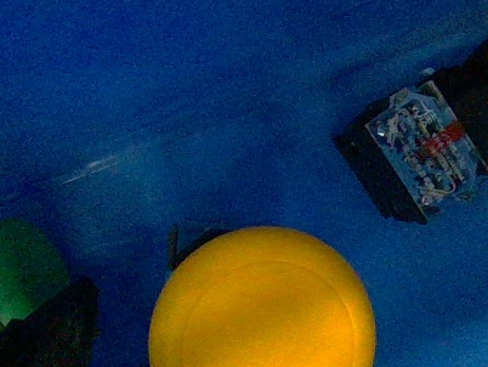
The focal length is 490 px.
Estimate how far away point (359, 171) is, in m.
0.164
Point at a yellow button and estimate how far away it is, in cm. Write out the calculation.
Position in the image: (265, 336)
Opposite edges: (149, 342), (375, 342)
Span in pixels = 375 - 149 = 226 px
Physical span ≈ 3.9 cm
Depth = focal length * physical span / span in pixels = 490 * 3.9 / 226 = 8.5 cm
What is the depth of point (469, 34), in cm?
17.9
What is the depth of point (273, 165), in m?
0.166
